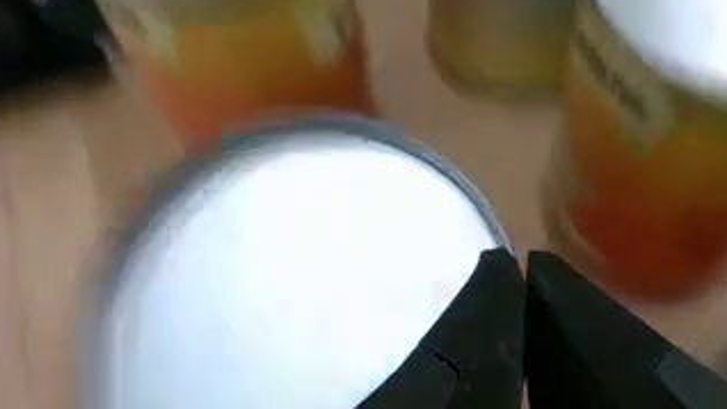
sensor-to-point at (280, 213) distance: 127 mm.
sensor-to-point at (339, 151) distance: 129 mm.
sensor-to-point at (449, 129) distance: 249 mm.
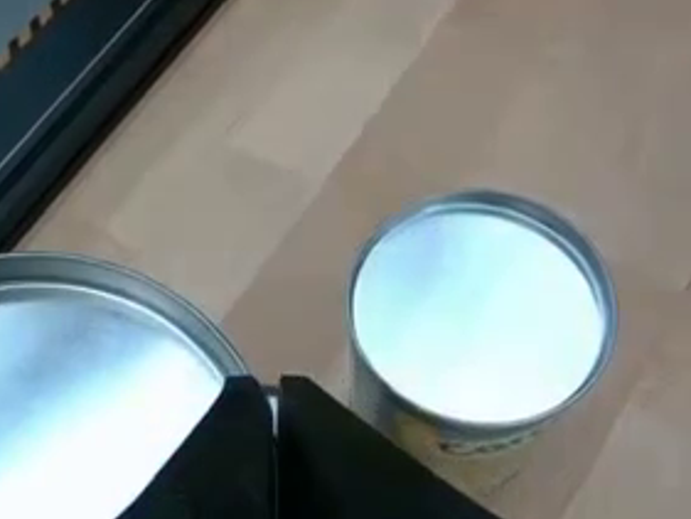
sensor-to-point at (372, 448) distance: 84 mm.
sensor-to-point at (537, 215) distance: 227 mm.
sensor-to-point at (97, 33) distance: 1491 mm.
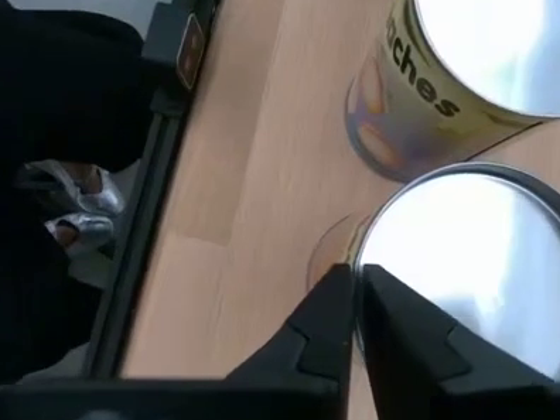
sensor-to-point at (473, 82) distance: 121 mm.
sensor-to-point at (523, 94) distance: 120 mm.
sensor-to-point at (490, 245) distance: 128 mm.
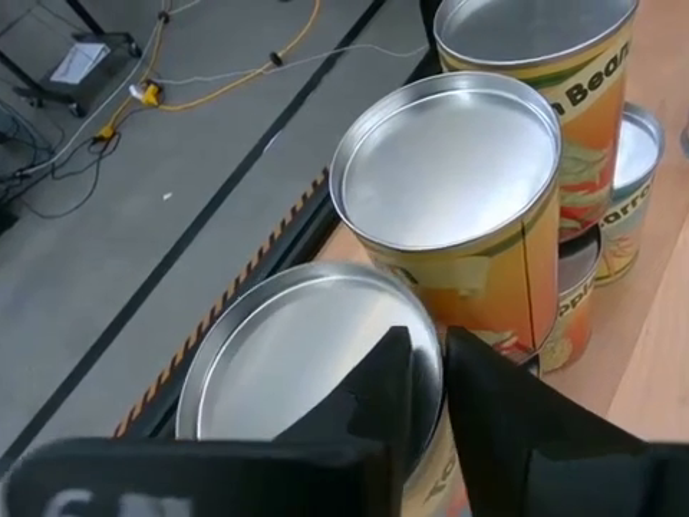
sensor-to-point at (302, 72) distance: 2144 mm.
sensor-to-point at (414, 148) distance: 138 mm.
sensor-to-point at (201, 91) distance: 2384 mm.
